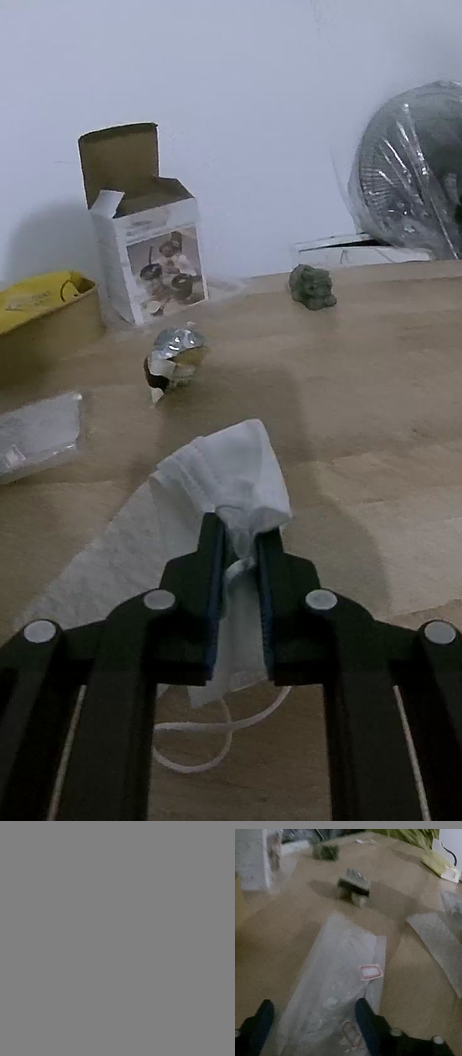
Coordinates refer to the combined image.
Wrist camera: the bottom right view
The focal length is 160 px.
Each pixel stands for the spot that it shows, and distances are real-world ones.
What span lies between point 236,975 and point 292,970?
0.063 meters

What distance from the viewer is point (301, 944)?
0.171 meters

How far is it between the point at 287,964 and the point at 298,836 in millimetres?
764

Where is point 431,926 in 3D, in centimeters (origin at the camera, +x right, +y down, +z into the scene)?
(13.8, -2.9, 23.1)

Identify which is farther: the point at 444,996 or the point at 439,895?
the point at 439,895

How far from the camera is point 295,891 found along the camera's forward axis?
0.243 meters

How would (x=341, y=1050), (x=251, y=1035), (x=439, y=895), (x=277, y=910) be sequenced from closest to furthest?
(x=251, y=1035)
(x=341, y=1050)
(x=277, y=910)
(x=439, y=895)

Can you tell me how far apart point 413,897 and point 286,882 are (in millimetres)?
241

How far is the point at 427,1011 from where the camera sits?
0.454 feet

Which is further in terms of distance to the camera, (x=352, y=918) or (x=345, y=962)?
(x=352, y=918)

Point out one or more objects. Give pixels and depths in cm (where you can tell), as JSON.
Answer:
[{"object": "clear plastic sheet", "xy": [443, 948]}, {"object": "clear plastic bag", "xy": [336, 991]}, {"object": "wooden table", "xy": [239, 991], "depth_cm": 12.1}]

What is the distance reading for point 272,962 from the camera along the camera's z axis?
15.0 cm

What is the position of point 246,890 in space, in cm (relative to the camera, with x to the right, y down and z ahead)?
(-17.7, -10.2, 22.8)

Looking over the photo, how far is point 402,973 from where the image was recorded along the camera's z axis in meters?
0.165

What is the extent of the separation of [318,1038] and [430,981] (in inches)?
5.36

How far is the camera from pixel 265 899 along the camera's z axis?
22.1 cm

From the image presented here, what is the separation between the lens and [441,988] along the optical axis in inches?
6.25

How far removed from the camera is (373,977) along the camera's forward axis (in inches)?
5.32
